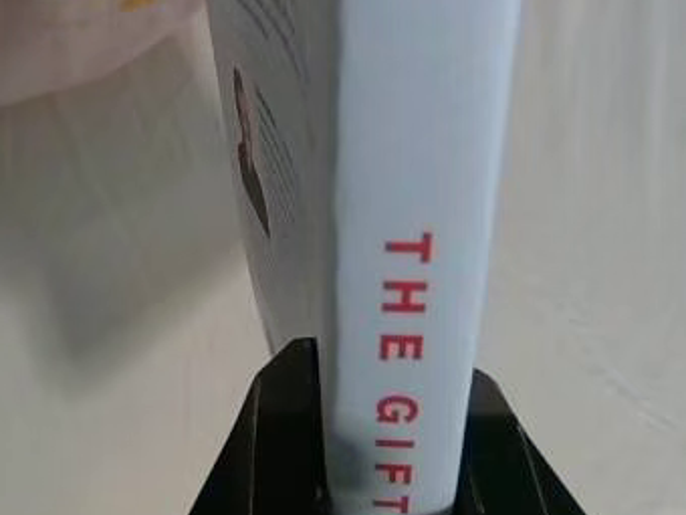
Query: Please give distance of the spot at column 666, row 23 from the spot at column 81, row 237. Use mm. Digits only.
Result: 416
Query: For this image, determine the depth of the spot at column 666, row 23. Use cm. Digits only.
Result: 53.8
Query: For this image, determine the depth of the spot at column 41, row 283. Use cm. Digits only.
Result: 28.0
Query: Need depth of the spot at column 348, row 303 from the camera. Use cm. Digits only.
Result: 6.4
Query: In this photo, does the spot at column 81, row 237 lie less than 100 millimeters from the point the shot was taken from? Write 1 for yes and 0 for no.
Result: 0
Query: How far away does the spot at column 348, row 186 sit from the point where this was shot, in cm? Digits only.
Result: 6.1
